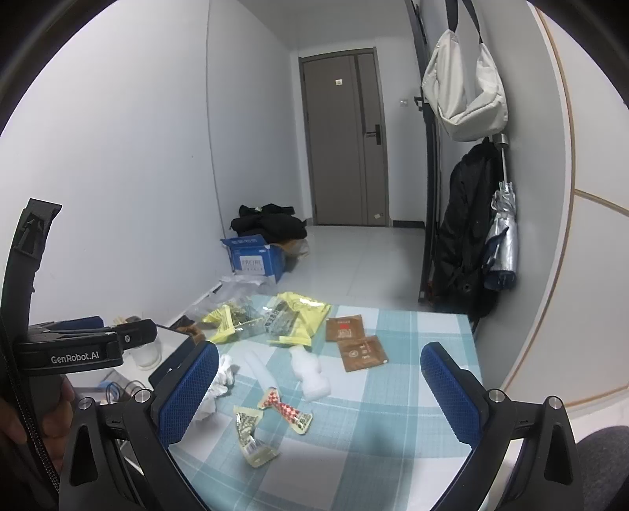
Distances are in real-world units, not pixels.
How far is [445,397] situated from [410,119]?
2427 mm

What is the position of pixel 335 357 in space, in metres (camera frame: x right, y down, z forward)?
(0.021, 0.119, 0.324)

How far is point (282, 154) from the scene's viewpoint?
76.76 inches

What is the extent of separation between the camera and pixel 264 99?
1.533m

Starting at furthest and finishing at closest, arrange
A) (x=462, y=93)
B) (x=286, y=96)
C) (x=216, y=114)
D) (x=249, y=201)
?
1. (x=286, y=96)
2. (x=249, y=201)
3. (x=216, y=114)
4. (x=462, y=93)

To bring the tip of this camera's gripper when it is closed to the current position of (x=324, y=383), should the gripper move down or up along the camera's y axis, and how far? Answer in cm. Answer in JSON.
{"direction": "down", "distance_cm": 9.4}

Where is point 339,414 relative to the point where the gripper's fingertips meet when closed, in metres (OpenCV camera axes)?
(0.020, 0.124, 0.111)

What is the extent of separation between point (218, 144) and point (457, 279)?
1358mm

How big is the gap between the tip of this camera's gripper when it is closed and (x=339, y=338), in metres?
0.237

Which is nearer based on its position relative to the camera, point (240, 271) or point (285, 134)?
point (240, 271)

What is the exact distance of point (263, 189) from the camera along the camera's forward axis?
1703 mm

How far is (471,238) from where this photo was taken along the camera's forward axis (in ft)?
1.438

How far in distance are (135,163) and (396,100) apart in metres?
2.178

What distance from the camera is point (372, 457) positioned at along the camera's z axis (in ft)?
0.608

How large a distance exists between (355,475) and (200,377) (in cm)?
19.4

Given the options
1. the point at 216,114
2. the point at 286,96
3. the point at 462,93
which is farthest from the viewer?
the point at 286,96

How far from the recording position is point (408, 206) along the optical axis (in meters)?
2.222

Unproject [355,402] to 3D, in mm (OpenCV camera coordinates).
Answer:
(41, 152, 253)

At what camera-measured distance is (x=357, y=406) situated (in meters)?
0.247

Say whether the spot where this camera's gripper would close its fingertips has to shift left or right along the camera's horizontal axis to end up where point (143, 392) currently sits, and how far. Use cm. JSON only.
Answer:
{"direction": "left", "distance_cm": 6.3}

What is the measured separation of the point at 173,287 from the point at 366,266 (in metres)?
1.135

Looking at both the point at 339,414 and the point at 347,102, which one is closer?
the point at 339,414

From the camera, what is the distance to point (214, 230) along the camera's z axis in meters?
1.237

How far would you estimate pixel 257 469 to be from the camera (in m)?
0.179

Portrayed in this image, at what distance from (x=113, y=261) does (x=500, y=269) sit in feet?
3.822

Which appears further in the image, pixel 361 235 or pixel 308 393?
pixel 361 235

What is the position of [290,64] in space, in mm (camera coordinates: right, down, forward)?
(-315, -2159, 1816)
